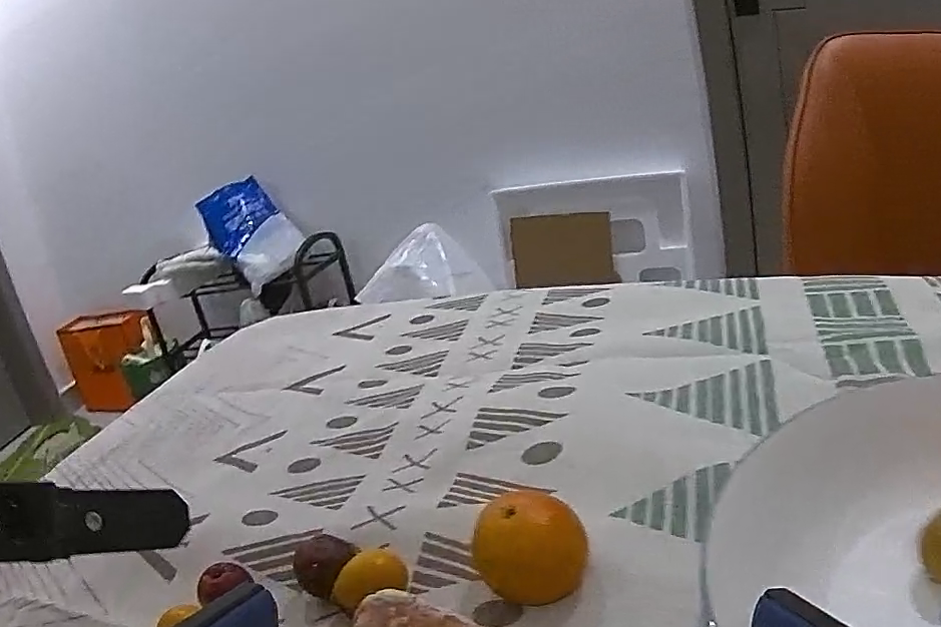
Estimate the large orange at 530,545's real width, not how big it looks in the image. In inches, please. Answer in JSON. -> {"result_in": 1.6}
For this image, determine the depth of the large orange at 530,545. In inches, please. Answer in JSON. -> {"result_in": 9.9}
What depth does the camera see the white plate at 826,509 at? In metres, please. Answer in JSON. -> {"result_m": 0.246}
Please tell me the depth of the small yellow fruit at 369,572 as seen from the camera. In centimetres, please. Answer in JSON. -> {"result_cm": 26.7}
